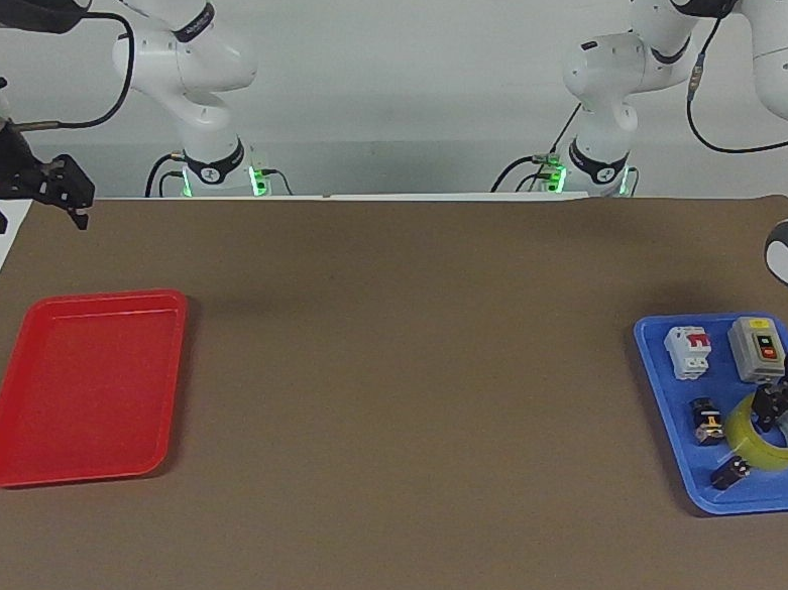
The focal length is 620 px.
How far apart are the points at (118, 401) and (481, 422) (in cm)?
56.7
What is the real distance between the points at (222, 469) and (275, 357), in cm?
20.1
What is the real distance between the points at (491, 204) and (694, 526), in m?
0.686
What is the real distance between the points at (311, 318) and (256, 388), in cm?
15.9
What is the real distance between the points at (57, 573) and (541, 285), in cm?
86.4
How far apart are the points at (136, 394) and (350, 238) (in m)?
0.467
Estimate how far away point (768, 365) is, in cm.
97.5
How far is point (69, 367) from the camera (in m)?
0.999
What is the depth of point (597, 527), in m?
0.869
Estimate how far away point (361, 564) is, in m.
0.835
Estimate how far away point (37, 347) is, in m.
1.012
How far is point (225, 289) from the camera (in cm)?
110.5
